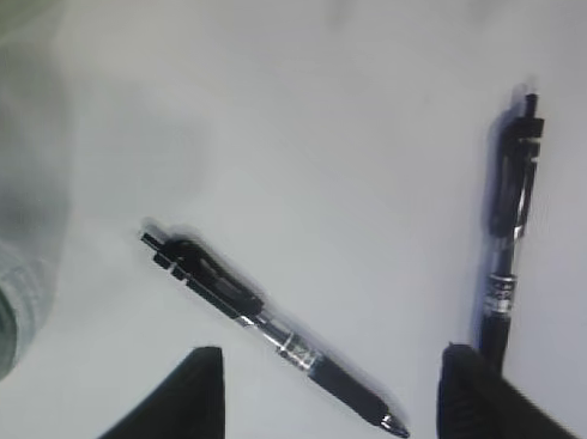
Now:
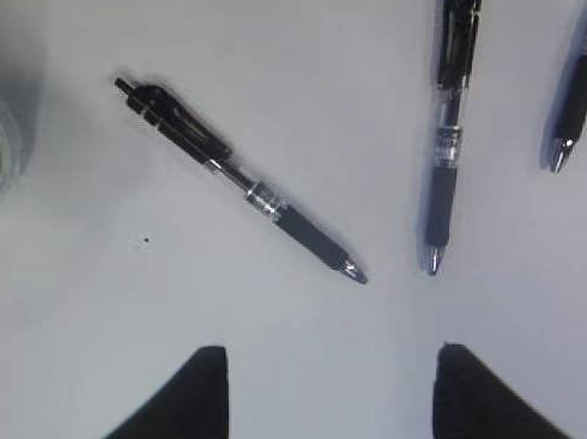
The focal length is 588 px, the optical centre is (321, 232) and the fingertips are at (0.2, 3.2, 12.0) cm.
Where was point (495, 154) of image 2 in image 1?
[552, 303]
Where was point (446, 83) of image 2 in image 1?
[498, 231]
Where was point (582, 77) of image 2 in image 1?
out of view
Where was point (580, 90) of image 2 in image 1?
out of view
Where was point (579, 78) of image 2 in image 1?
out of view
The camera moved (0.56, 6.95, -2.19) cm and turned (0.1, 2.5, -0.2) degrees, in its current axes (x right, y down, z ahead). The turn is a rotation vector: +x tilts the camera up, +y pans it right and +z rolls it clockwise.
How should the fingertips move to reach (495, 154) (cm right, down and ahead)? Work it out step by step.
In image 1: (552, 303)
Lens distortion: small
Corrected for the turn = (552, 303) rotated by (-0.1, -2.5, 0.2) degrees = (523, 304)
Shift in y = 304 - 154 = 150 px
Pixels from centre = 304 - 232 = 72 px
Depth = (focal length * move down - pixels from centre * move ahead) / shift = (588 * 6.95 - 72 * (-2.19)) / 150 = (4086.6 - (-157.68)) / 150 = 4244.28 / 150 = 28.3 cm
Right of the camera = (x - centre x) * depth / focal length = (495 - 321) * 28.3 / 588 = 8.4 cm
Down from the camera = (y - centre y) * depth / focal length = (154 - 232) * 28.3 / 588 = -3.8 cm
From the fingertips = (right, down, depth) - fingertips = (8.4, -3.8, 28.3) - (0.2, 3.2, 12.0) = (8.2, -7.0, 16.3) cm
Between the fingers? no
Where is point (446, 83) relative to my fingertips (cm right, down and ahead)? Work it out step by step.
In image 1: (498, 231)
Lens distortion: small
Corrected for the turn = (498, 231) rotated by (-0.1, -2.5, 0.2) degrees = (470, 233)
Shift in y = 233 - 83 = 150 px
Pixels from centre = 233 - 232 = 1 px
Depth = (focal length * move down - pixels from centre * move ahead) / shift = (588 * 6.95 - 1 * (-2.19)) / 150 = (4086.6 - (-2.19)) / 150 = 4088.79 / 150 = 27.3 cm
Right of the camera = (x - centre x) * depth / focal length = (446 - 321) * 27.3 / 588 = 5.8 cm
Down from the camera = (y - centre y) * depth / focal length = (83 - 232) * 27.3 / 588 = -6.9 cm
From the fingertips = (right, down, depth) - fingertips = (5.8, -6.9, 27.3) - (0.2, 3.2, 12.0) = (5.6, -10.1, 15.3) cm
Between the fingers? no
